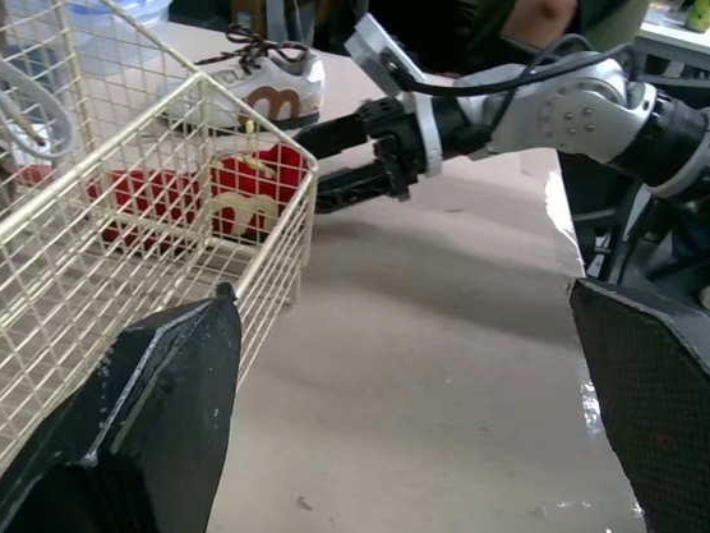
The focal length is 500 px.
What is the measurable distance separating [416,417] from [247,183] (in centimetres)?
18.8

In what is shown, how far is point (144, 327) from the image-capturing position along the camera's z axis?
0.245 ft

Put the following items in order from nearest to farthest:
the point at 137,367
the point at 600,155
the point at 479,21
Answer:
the point at 137,367 < the point at 600,155 < the point at 479,21

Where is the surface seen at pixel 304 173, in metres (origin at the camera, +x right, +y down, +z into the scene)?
(-0.030, -0.057, 0.303)

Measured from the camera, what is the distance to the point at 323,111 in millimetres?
540

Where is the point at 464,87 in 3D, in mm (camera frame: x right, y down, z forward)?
(68, -111, 309)

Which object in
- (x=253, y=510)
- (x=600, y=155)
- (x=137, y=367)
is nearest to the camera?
(x=137, y=367)

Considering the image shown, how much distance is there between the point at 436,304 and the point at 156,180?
0.21 meters

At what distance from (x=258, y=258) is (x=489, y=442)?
0.17m

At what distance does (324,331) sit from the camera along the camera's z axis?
323mm

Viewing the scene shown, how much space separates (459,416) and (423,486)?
5.0cm

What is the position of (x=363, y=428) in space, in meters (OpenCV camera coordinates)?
(0.005, 0.089, 0.276)

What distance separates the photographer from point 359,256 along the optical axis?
0.38 metres

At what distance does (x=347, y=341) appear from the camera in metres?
0.32

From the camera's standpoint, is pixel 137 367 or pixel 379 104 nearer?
pixel 137 367

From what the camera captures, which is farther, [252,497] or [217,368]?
[252,497]

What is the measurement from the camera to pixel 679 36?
45.71 inches

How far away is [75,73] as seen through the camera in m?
0.29

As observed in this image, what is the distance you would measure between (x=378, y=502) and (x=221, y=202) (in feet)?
0.70

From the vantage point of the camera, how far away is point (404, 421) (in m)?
0.28

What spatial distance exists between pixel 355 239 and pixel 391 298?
0.215ft

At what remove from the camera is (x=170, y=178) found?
0.33m

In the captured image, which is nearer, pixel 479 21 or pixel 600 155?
pixel 600 155
